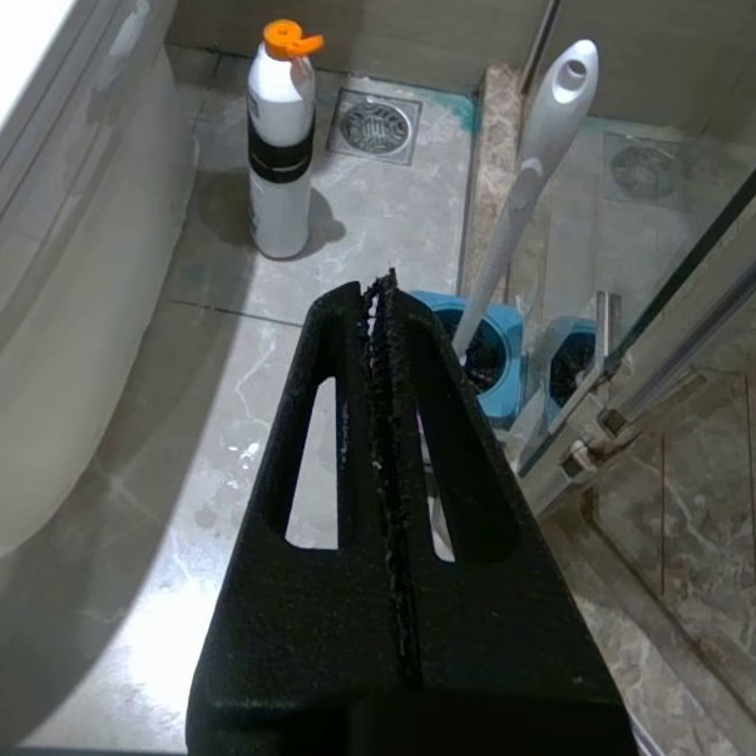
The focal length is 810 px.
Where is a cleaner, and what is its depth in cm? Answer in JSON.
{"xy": [281, 84], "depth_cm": 64.7}
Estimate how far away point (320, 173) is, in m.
0.899
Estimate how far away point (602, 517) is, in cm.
69.5
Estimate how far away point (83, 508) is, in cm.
70.4
